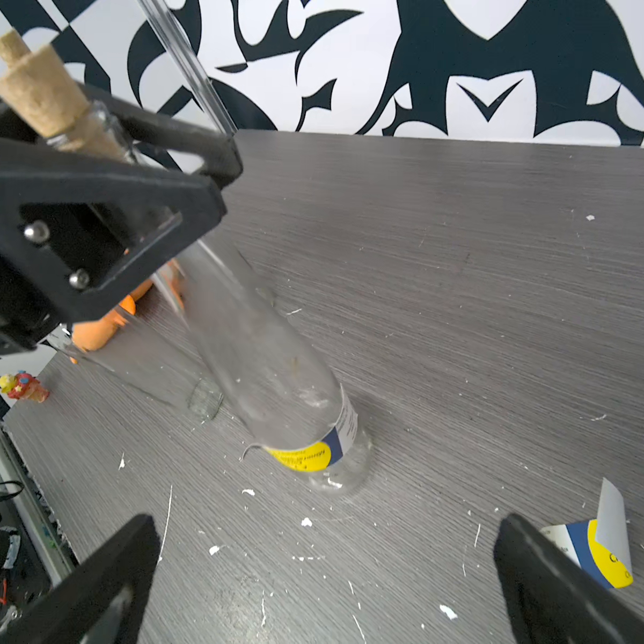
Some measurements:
Prompt: Which way is the yellow paper label at (614, 571) from the fingertips, left or right, and how far in cm? Roughly is fine. Tell me briefly.
Response: It's 18 cm to the right.

Prompt: How far does the arm still need to advance before the fingertips are even with the yellow paper label at (614, 571) in cm? Roughly is fine. Tell me briefly.
Response: It's 8 cm.

